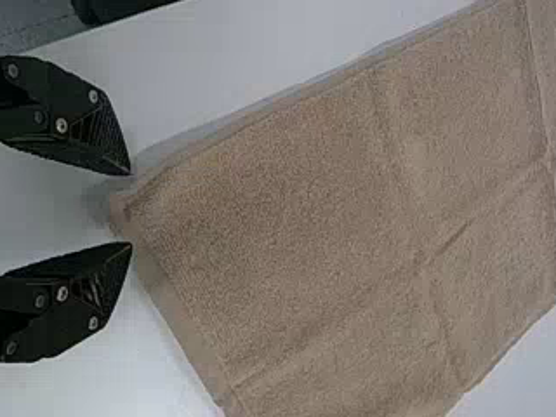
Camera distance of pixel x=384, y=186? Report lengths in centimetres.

approximately 29.1 cm

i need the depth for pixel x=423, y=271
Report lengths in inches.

approximately 12.7 in

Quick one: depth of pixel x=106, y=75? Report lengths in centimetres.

approximately 19.6 cm

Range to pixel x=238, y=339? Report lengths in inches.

approximately 9.7 in

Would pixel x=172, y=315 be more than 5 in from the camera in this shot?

yep

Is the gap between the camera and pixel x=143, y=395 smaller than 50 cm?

yep

